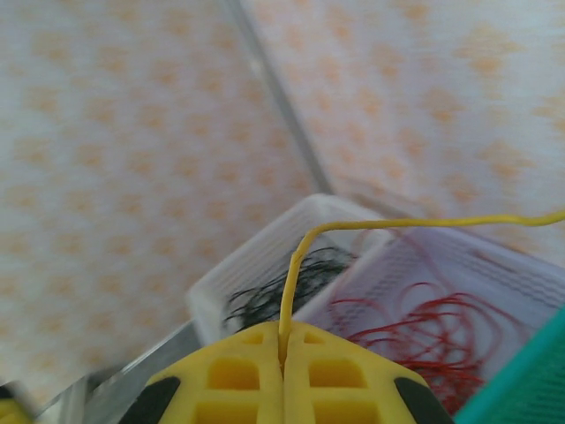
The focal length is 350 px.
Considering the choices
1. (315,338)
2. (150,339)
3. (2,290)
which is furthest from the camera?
(150,339)

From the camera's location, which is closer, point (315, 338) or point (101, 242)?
point (315, 338)

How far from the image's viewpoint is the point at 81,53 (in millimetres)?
615

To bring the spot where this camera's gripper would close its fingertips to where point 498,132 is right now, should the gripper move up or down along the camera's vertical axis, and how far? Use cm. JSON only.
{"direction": "up", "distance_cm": 11.6}

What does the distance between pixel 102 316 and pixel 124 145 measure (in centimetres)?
39.2

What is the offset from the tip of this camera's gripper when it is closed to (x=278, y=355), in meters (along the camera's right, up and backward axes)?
(-0.002, 0.005, 0.021)

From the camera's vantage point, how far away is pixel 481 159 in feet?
1.33

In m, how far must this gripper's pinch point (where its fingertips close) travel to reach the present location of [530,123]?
0.35

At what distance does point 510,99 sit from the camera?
1.077 feet

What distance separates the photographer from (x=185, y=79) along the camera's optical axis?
0.70 metres

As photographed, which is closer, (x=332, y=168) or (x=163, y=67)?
(x=163, y=67)

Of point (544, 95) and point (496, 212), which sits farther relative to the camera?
point (496, 212)

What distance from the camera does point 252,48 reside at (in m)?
0.71

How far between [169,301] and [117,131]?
0.41m

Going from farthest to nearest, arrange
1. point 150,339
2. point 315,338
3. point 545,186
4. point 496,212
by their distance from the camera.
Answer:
point 150,339 → point 496,212 → point 545,186 → point 315,338

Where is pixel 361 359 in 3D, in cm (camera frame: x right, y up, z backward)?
(1.5, -3.1, -7.0)

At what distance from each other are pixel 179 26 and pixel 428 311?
676mm

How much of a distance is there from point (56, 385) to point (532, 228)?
0.97 meters

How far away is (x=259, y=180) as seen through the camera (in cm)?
83.2

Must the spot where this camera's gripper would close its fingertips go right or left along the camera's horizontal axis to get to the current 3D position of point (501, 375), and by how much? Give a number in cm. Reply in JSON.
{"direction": "right", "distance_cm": 20.2}

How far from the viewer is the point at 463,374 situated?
0.42 meters

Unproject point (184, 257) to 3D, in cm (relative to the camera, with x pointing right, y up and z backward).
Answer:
(-23.9, -11.4, -81.3)

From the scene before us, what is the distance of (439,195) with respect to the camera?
1.705 feet

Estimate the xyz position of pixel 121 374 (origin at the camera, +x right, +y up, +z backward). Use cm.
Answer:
(-35.7, -35.9, -74.1)

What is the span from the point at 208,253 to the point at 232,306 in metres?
0.18

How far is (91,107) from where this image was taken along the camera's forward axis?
0.65m

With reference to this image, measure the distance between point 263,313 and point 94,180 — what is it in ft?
1.40
